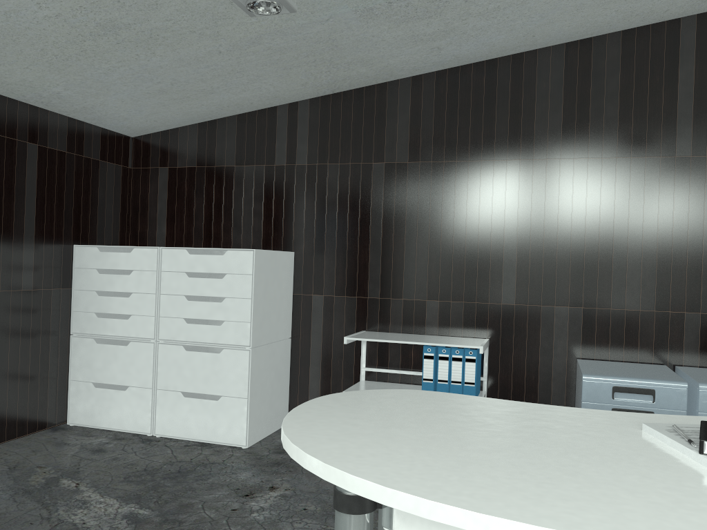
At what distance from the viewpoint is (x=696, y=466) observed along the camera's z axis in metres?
1.15

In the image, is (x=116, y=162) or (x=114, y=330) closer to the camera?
(x=114, y=330)

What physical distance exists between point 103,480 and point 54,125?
2.18m

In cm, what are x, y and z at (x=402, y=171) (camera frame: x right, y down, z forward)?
(31, -60, 392)

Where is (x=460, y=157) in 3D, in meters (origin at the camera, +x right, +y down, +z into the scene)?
(0.66, -0.67, 3.81)

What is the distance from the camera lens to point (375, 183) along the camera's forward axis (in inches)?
156

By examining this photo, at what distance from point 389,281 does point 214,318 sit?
112cm

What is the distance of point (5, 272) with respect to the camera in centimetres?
350

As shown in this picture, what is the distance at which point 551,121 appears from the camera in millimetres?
3663

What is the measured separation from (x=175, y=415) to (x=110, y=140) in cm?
199

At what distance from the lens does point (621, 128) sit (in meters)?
3.54

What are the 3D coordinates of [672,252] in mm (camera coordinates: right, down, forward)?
(1791, -72, 3442)

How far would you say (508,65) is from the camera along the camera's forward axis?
148 inches

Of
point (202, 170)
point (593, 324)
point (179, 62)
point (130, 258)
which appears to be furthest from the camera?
point (202, 170)

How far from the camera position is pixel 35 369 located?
147 inches

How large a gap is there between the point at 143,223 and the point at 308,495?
8.17 feet

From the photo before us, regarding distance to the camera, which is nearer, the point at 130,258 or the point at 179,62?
the point at 179,62

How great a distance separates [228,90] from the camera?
12.5 ft

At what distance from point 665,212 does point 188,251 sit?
2.90 meters

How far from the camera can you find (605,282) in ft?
11.6

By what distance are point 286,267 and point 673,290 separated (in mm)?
2307

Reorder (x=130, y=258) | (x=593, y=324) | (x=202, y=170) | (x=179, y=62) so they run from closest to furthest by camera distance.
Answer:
(x=179, y=62), (x=593, y=324), (x=130, y=258), (x=202, y=170)

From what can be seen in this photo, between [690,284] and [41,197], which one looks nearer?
[690,284]
